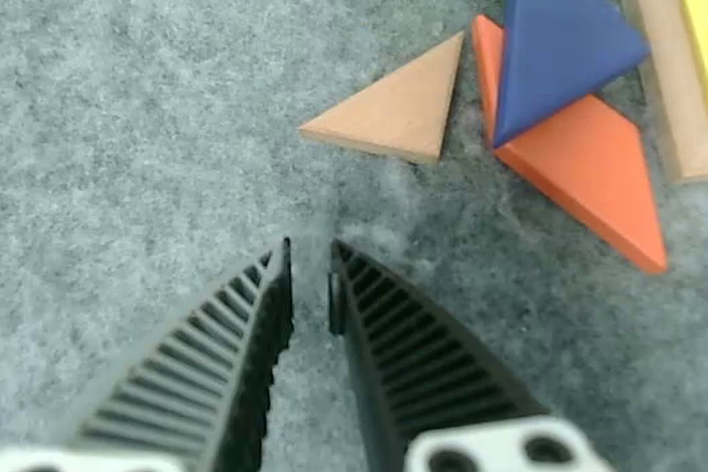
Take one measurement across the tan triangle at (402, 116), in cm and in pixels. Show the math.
Actual size ≈ 2.4 cm
Opposite edges: (380, 78), (429, 161)
Apparent size = √((429 − 380)² + (161 − 78)²) = 96 px
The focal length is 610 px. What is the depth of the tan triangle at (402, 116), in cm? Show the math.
Distance = focal length × actual size ÷ apparent size = 610 × 2.4 ÷ 96 = 15.2 cm
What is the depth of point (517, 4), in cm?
14.8
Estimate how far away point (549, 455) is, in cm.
7.5
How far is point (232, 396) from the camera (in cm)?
8.6
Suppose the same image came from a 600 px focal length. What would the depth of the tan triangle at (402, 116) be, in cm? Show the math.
Distance = focal length × actual size ÷ apparent size = 600 × 2.4 ÷ 96 = 15.0 cm
